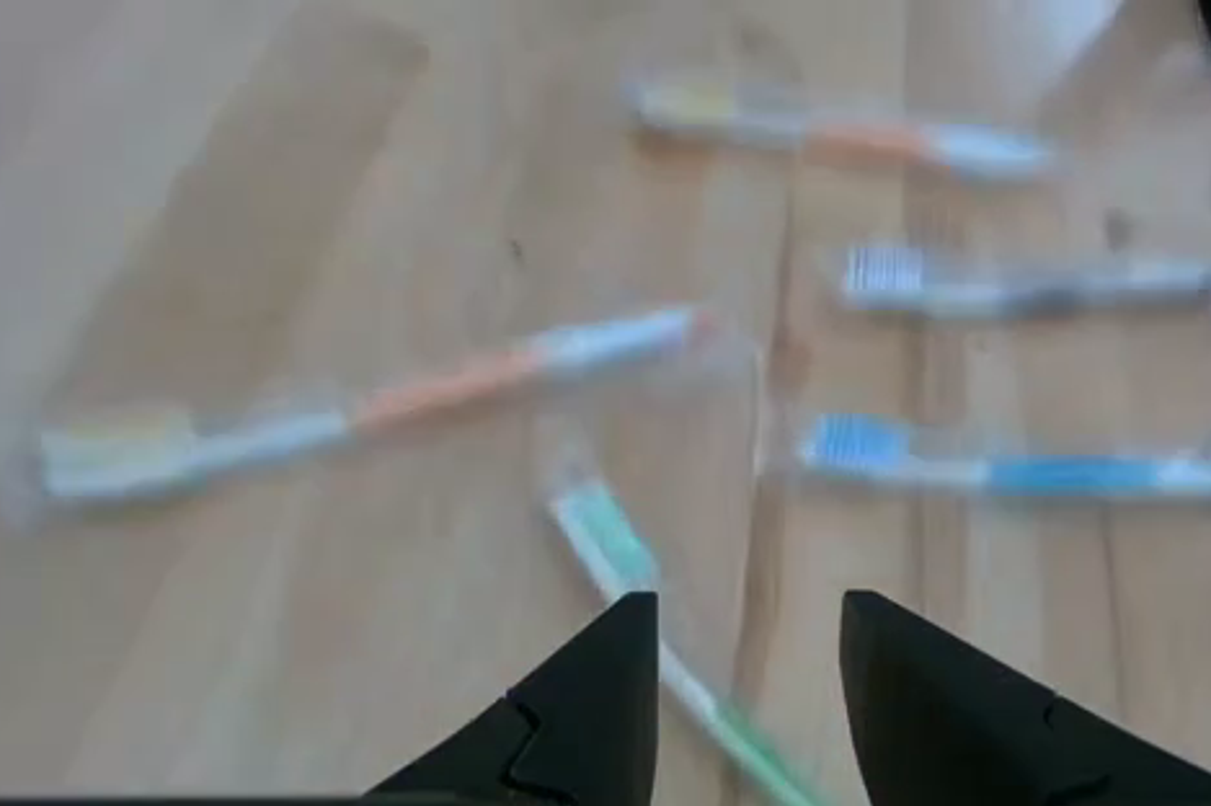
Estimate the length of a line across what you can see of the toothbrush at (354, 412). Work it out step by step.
Actual size ≈ 17.3 cm
Opposite edges: (43, 477), (698, 342)
Apparent size = √((698 − 43)² + (477 − 342)²) = 669 px
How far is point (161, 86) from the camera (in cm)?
26.0
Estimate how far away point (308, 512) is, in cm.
20.7
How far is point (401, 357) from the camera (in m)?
0.235
